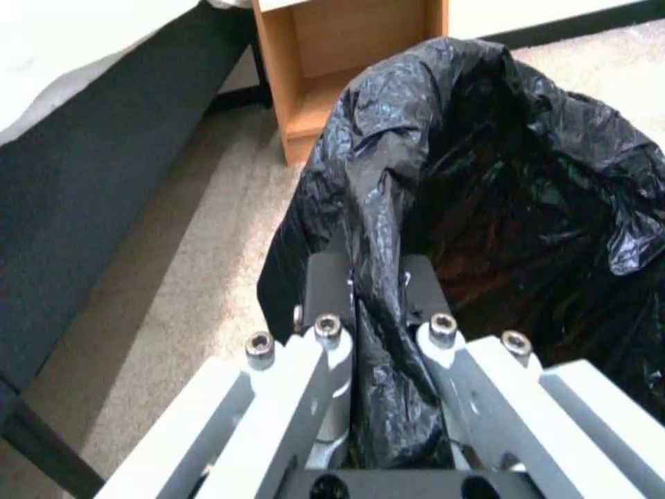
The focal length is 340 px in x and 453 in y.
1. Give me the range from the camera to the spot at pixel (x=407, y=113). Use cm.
It's roughly 12.9 cm from the lens.
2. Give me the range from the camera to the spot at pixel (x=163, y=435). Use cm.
It's roughly 7.3 cm from the lens.
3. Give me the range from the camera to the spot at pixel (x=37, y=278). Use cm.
It's roughly 31.2 cm from the lens.
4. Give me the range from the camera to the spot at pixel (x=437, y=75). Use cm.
It's roughly 13.9 cm from the lens.
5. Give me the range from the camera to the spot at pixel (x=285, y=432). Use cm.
It's roughly 7.2 cm from the lens.
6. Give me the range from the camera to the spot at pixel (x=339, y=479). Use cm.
It's roughly 6.2 cm from the lens.
